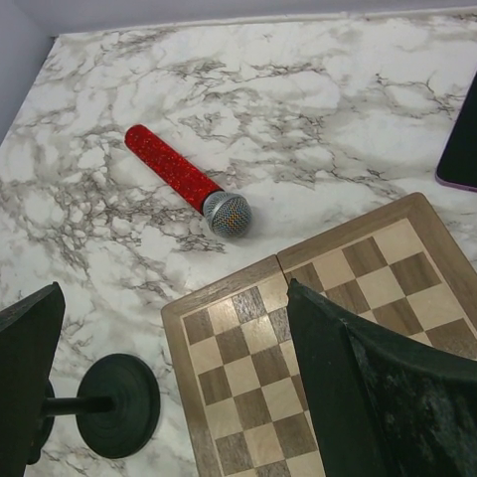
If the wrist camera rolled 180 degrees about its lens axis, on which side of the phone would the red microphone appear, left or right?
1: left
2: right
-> 2
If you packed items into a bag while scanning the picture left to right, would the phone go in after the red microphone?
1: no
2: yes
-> 2
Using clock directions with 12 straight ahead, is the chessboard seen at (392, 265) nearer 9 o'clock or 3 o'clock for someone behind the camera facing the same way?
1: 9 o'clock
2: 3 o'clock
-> 2
